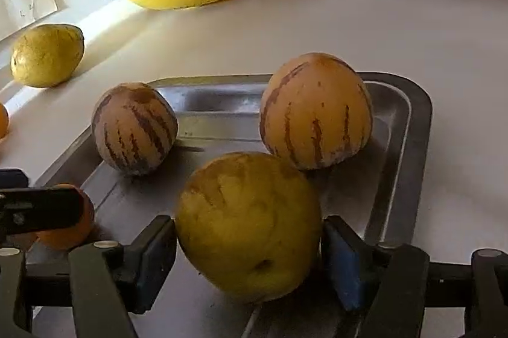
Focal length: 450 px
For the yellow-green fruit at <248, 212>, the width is 4.6 cm.
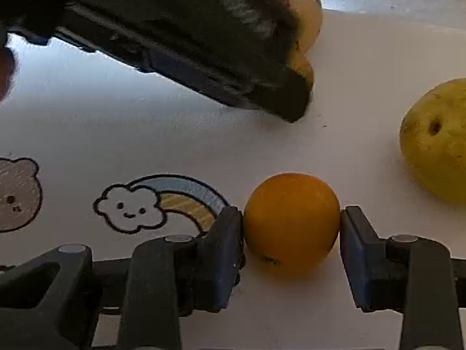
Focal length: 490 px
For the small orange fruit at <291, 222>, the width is 2.9 cm.
